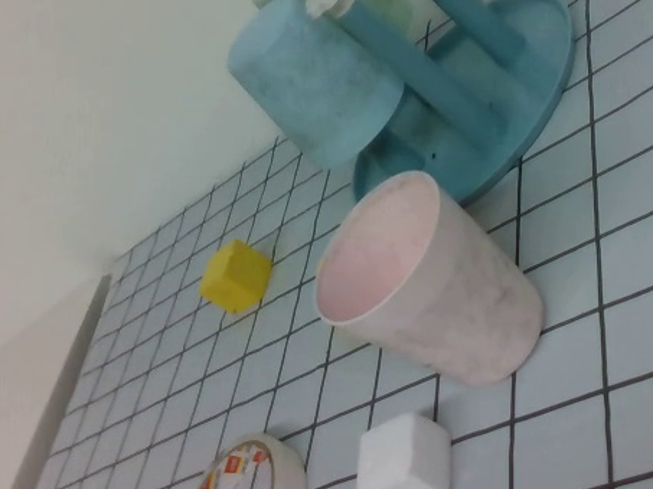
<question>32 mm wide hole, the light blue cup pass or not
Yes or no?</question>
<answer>No.</answer>
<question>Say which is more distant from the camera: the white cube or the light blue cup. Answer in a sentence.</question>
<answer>Looking at the white cube and the light blue cup, the one further back is the light blue cup.</answer>
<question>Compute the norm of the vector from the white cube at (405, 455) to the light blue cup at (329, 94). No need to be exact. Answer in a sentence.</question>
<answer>In the real scene, the white cube at (405, 455) and the light blue cup at (329, 94) are separated by 213 mm, point to point.</answer>
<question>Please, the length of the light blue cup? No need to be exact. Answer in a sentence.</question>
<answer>The true length of the light blue cup, not its pixel size, is 99 mm.</answer>
